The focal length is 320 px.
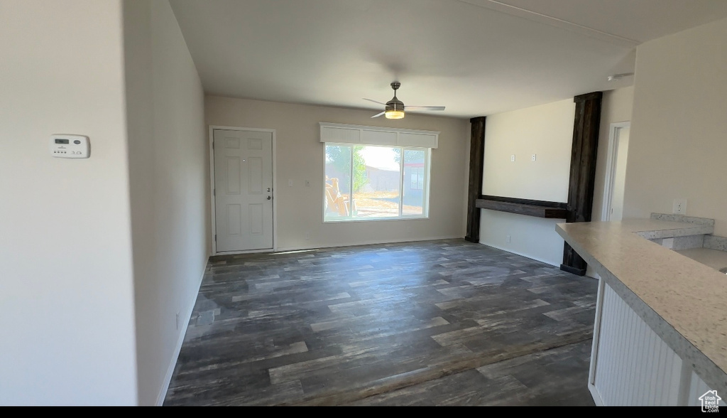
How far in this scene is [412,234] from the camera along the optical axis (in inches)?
256

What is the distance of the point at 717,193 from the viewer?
2.29 metres

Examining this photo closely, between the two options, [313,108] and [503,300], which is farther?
[313,108]

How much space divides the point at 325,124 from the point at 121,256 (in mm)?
4445

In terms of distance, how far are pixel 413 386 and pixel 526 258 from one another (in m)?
4.12

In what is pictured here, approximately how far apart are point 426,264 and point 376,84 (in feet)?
8.67

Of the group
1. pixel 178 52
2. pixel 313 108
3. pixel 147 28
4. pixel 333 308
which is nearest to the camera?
pixel 147 28

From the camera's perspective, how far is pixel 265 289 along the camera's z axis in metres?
3.67

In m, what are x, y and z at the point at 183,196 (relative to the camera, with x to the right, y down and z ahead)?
(-1.55, -0.11, 2.77)

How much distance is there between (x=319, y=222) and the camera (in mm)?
5715

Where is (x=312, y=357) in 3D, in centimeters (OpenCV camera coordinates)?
(-37, 108, 234)

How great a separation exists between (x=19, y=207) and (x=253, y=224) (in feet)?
13.3

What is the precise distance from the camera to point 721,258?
206 cm

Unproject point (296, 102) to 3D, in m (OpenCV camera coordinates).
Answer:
(-1.10, -1.74, 5.26)

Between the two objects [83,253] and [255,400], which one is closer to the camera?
[83,253]

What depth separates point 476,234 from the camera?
6.48m

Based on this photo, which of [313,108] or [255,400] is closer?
[255,400]

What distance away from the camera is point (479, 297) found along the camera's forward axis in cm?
354

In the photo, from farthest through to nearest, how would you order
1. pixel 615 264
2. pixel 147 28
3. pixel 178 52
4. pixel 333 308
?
pixel 333 308 > pixel 178 52 > pixel 147 28 > pixel 615 264

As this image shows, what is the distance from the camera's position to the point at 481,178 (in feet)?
20.9

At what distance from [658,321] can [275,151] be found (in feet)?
16.8

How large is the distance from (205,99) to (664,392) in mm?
5595

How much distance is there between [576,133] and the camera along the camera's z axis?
14.8ft
